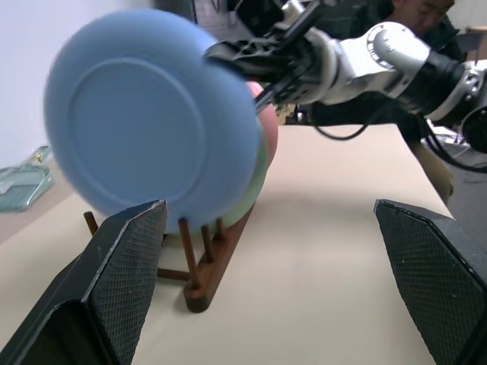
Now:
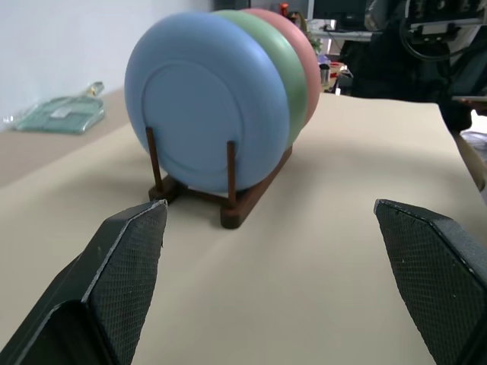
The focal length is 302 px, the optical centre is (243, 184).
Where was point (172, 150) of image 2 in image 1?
hidden
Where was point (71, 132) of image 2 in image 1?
[14, 209]
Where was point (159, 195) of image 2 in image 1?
hidden
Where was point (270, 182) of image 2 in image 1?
[237, 243]
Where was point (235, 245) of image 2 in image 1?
[204, 336]
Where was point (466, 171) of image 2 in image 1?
[435, 197]
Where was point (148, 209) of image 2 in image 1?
on the gripper
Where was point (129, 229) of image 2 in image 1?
on the gripper
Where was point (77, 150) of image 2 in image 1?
[19, 232]
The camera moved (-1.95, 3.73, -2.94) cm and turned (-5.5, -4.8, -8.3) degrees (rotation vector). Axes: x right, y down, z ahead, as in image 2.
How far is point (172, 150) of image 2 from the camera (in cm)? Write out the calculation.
In image 1: hidden, so can't triangulate
Estimated depth ≈ 31.5 cm
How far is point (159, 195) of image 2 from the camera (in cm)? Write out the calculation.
In image 1: hidden, so can't triangulate
Estimated depth ≈ 34.2 cm
